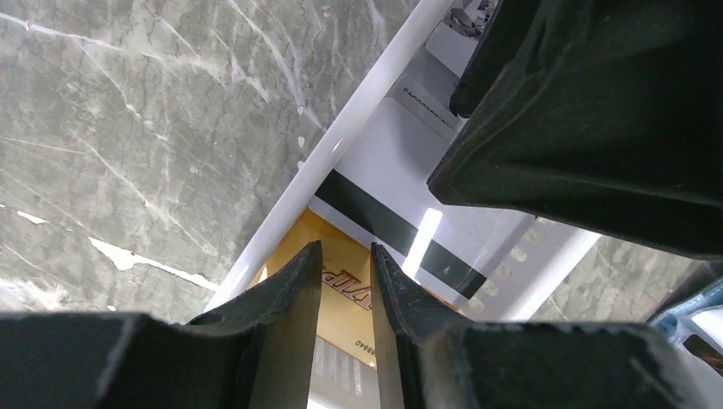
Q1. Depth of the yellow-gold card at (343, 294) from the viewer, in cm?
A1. 17 centimetres, roughly.

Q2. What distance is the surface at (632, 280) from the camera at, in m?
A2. Somewhere near 0.20 metres.

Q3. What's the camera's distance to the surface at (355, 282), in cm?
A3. It's about 17 centimetres away.

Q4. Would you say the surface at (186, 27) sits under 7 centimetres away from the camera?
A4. no

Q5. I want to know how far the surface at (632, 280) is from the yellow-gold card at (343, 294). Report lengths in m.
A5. 0.16 metres

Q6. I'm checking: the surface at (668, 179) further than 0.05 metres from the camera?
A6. yes

